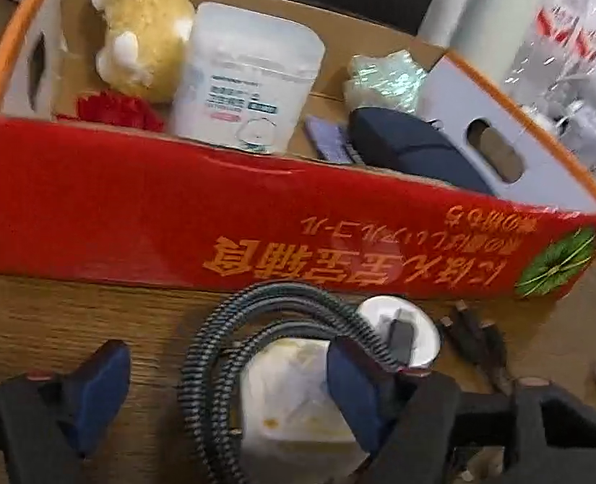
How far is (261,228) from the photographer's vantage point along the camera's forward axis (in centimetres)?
19.8

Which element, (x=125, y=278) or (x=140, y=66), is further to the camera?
(x=140, y=66)

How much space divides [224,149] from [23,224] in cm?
7.4

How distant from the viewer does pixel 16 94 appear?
0.612 ft

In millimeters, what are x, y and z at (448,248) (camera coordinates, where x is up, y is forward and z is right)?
(-3, 237, 68)

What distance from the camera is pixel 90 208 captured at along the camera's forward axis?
171 millimetres

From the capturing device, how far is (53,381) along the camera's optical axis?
9.8cm

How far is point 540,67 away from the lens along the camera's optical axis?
595 millimetres

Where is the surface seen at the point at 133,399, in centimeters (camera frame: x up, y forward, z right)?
(-5.3, 17.0, -5.4)

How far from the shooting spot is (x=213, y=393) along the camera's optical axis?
148 mm

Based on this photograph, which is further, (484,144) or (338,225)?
(484,144)

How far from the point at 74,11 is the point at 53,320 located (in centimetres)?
24.0

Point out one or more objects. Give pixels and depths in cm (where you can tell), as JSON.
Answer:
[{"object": "coiled black cable", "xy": [214, 362]}, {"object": "cotton swab tub", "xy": [247, 81], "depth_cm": 25.0}, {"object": "red box", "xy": [273, 225], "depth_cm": 19.9}, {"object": "plush toy", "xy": [141, 23], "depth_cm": 27.9}, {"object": "dark blue case", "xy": [409, 150], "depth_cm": 31.9}]

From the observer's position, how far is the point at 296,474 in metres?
0.15

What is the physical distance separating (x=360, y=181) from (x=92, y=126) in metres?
0.10

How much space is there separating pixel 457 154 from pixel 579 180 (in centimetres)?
8.3

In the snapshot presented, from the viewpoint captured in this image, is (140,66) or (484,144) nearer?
(140,66)

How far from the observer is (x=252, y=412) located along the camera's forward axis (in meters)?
0.15
